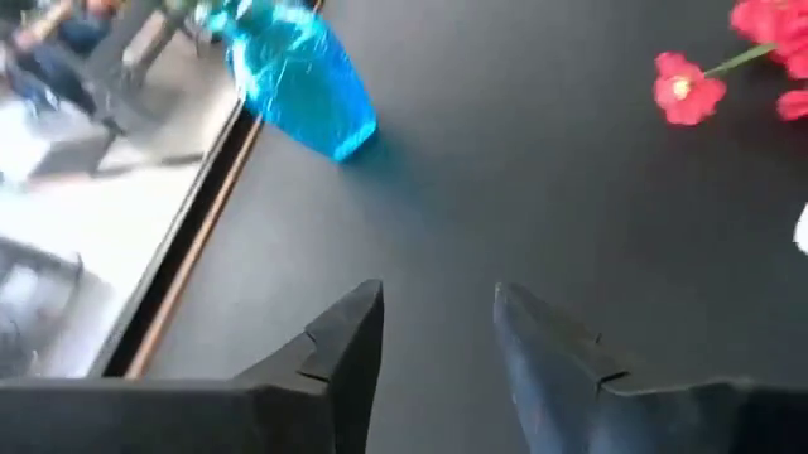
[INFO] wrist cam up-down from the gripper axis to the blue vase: 5.9 cm up.
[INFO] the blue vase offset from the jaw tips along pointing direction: 18.0 cm.
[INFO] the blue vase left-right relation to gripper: Left.
